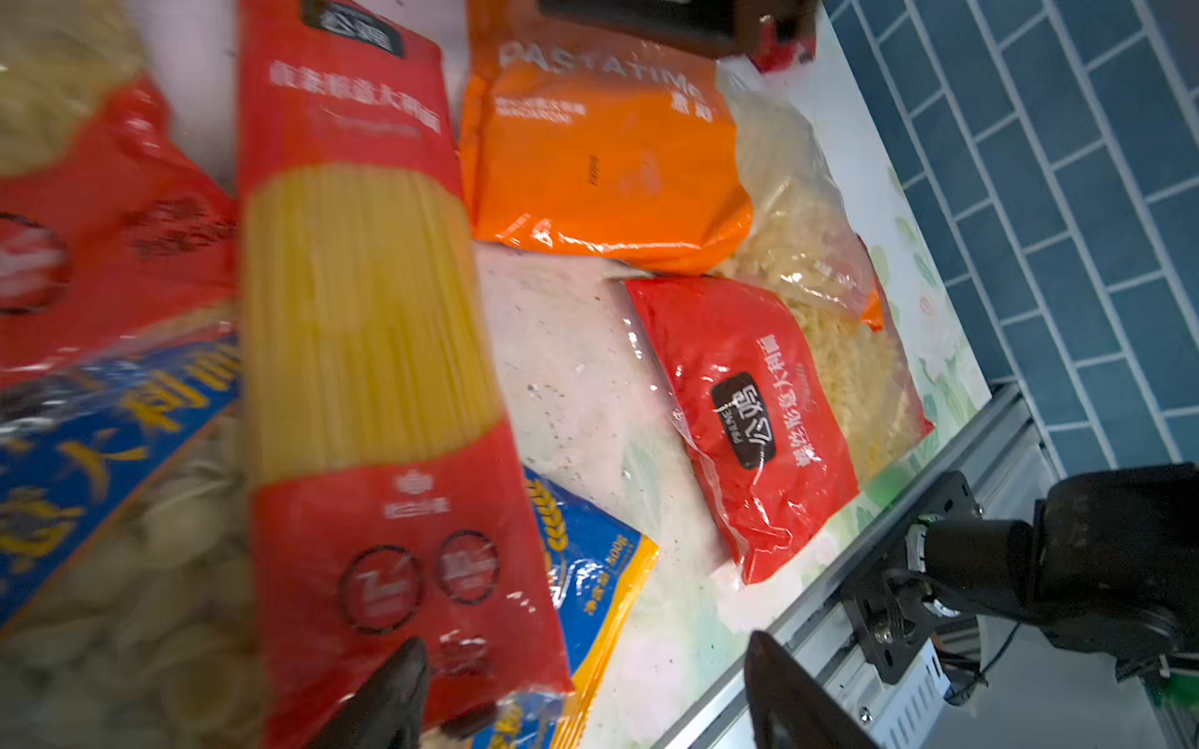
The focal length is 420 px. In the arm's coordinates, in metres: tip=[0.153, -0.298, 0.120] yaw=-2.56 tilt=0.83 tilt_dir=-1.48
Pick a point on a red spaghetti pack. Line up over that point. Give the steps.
Red spaghetti pack: at (768, 448)
Spot straight below the gripper: (510, 614)
Error right in the image ≈ 0.157 m
Error up in the image ≈ 0.064 m
Image right, in the arm's axes = (cos(yaw), sin(yaw)) = (cos(-2.56), sin(-2.56)) = (-0.836, -0.549)
Image up, in the arm's axes = (-sin(yaw), cos(yaw)) = (0.549, -0.836)
Move = error right · image right + error up · image up = 0.157 · (-0.836, -0.549) + 0.064 · (0.549, -0.836) = (-0.096, -0.140) m
Target = tip + move = (0.153, -0.298) + (-0.096, -0.140) = (0.057, -0.438) m
Length of the move = √((-0.096)² + (-0.140)²) = 0.170 m
Lined up already (within 0.02 m)? 0.170 ≥ 0.02, so no
